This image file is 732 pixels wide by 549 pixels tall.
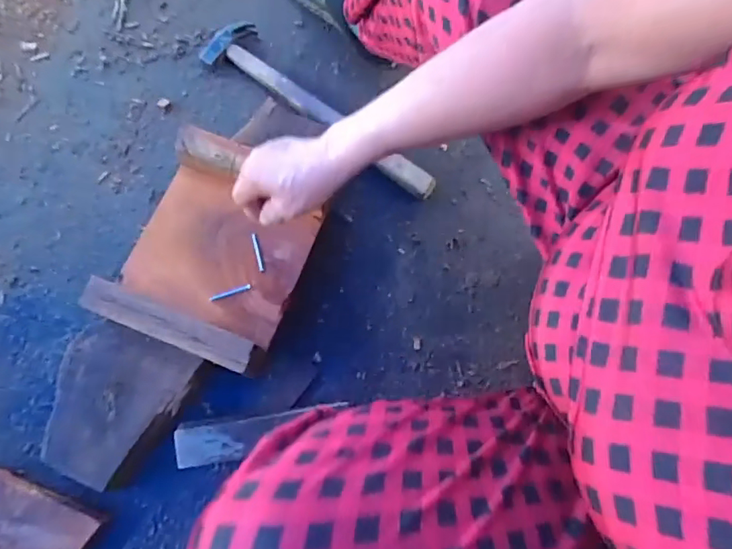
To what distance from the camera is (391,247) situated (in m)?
0.710

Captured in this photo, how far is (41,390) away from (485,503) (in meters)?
0.595

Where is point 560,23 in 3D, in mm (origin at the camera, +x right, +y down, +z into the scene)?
(115, -149, 315)

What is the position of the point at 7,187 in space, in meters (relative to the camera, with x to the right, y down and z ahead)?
(-0.491, -0.119, 0.725)

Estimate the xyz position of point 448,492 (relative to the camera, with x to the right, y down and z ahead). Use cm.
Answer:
(4.2, 11.0, 26.7)

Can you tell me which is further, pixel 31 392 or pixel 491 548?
pixel 31 392

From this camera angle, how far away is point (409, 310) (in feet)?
2.248

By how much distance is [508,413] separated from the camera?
0.349 m

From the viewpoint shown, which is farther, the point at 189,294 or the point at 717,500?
the point at 189,294

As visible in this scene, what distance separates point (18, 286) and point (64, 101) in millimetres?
279

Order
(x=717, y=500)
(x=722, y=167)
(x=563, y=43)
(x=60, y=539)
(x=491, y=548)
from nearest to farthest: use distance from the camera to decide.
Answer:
(x=717, y=500), (x=722, y=167), (x=491, y=548), (x=563, y=43), (x=60, y=539)

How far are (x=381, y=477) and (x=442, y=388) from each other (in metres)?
0.406

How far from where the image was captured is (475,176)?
73.4 cm

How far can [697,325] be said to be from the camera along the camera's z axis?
0.220 metres

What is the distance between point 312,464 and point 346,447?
24 millimetres

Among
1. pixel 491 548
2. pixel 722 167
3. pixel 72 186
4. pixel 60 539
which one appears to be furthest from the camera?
pixel 72 186

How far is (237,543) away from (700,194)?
0.250 metres

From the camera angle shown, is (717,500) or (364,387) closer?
(717,500)

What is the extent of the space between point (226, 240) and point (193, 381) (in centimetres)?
16.9

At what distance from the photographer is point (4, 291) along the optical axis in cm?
68.3

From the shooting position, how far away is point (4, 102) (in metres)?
0.760

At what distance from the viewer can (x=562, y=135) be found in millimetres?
401

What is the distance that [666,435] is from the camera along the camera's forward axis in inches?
8.42
